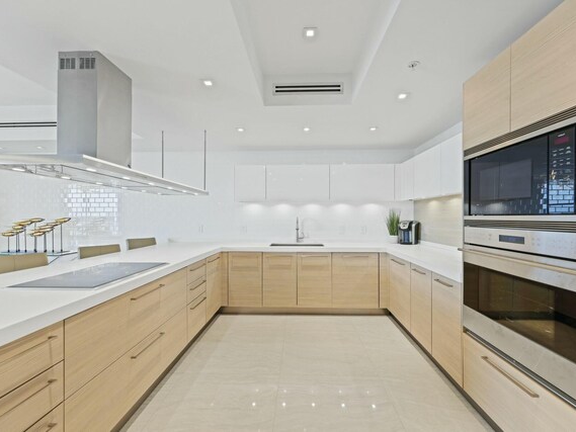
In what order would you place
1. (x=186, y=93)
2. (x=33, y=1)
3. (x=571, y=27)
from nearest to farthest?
(x=571, y=27)
(x=33, y=1)
(x=186, y=93)

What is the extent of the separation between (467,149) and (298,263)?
2347 millimetres

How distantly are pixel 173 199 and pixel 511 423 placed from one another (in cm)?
442

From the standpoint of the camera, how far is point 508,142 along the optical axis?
152cm

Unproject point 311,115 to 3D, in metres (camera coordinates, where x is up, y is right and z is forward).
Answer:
(1.01, 0.23, 3.04)

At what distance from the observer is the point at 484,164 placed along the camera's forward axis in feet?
5.70

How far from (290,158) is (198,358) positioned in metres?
2.99

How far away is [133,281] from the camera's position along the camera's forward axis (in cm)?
177

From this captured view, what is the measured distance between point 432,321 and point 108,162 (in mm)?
2701

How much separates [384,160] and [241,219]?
2331mm

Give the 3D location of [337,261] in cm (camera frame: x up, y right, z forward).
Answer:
(-56, 61, 373)

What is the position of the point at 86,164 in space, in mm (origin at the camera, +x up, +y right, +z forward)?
(298, -1164, 1744)

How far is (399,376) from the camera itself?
92.2 inches

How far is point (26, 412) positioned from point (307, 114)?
2811mm

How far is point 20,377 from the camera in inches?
41.4

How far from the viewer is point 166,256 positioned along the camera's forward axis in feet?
9.07

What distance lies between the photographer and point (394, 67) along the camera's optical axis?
6.80ft

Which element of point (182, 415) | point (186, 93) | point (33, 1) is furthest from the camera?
point (186, 93)

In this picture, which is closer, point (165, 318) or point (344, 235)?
point (165, 318)

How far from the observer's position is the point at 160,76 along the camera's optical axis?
227 cm

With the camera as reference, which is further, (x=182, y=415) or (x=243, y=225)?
(x=243, y=225)

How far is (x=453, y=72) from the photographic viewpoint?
2.15 meters

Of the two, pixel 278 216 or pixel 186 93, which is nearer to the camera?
pixel 186 93
